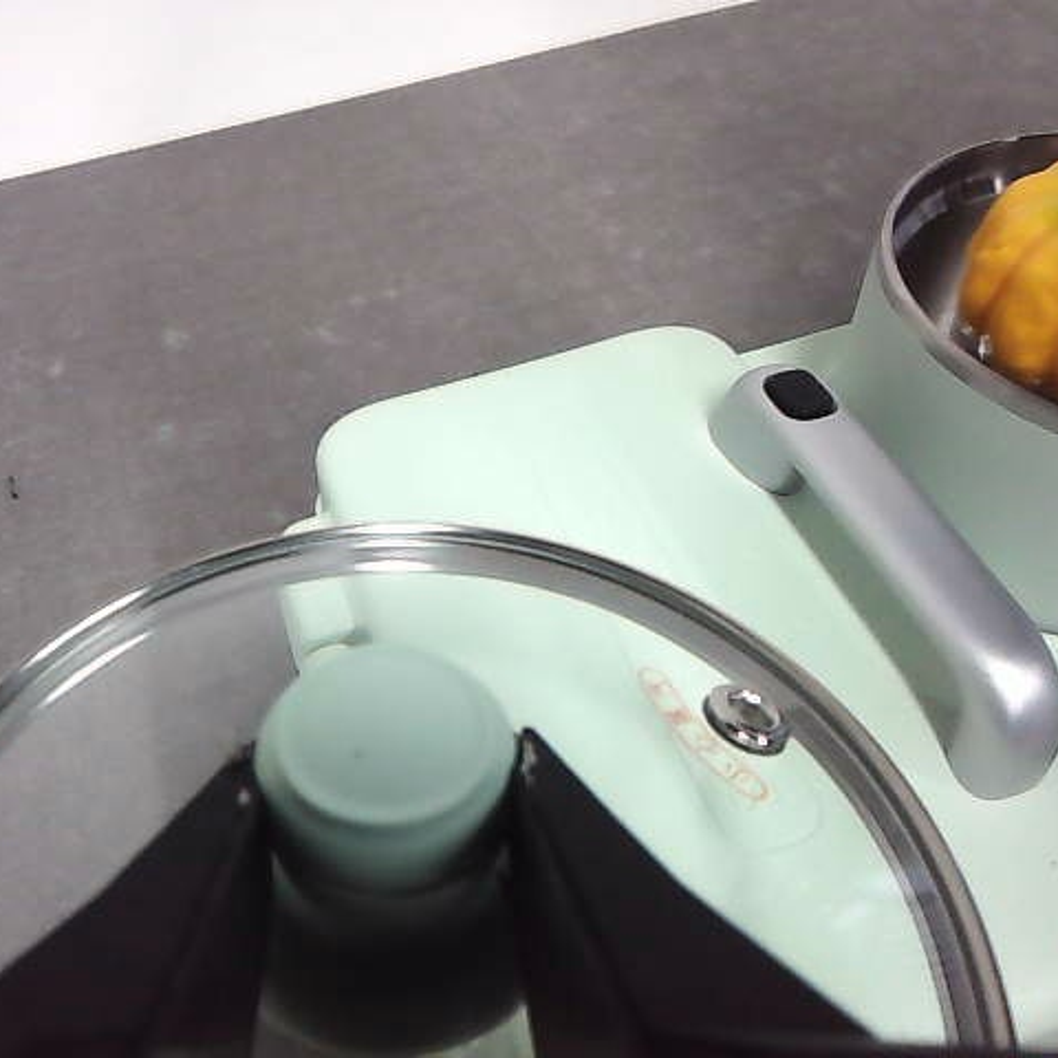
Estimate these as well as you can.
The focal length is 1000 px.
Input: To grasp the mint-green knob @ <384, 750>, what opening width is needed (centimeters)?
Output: approx. 2.7 centimeters
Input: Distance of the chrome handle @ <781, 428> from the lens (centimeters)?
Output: approx. 30.1 centimeters
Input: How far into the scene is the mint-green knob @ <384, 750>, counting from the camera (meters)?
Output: approx. 0.112 meters
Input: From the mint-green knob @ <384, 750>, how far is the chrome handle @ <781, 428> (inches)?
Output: approx. 9.0 inches
